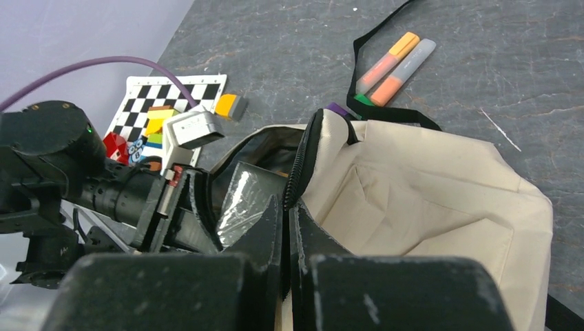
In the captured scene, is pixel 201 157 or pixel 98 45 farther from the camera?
pixel 98 45

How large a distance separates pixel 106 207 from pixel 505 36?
510mm

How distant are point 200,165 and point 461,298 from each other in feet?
1.783

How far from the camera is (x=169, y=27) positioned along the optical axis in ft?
2.533

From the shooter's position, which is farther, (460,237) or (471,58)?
(471,58)

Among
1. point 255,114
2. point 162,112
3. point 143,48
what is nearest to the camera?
point 255,114

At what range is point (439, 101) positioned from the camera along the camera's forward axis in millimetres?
392

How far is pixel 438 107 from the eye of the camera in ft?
1.278

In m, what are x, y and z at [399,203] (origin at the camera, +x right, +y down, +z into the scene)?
(0.122, 0.041, 0.330)

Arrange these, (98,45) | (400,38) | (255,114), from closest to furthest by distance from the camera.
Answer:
(400,38) → (255,114) → (98,45)

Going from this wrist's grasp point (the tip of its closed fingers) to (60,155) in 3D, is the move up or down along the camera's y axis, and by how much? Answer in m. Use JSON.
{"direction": "up", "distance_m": 0.026}

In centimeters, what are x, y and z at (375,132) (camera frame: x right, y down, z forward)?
(10.5, -4.2, 36.6)

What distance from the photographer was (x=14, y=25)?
22.66 inches

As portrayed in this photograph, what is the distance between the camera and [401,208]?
0.328 m

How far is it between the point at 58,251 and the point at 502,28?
70.5cm

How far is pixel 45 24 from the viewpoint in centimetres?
60.8

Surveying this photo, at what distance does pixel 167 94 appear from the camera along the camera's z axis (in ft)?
2.172

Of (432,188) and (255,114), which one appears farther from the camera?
(255,114)

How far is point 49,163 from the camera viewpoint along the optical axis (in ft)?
0.816

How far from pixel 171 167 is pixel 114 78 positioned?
1.958ft

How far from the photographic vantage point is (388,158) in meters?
0.351

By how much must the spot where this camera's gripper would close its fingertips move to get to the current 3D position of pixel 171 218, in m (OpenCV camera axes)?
(-0.109, 0.032, 0.128)

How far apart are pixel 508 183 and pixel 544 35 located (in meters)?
0.212

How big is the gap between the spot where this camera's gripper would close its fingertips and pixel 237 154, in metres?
0.249

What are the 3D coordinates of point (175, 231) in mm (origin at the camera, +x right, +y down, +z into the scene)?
(-110, 62, 284)

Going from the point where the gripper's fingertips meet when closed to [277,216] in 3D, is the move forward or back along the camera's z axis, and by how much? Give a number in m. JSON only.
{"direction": "back", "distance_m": 0.038}

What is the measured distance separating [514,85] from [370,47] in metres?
0.205
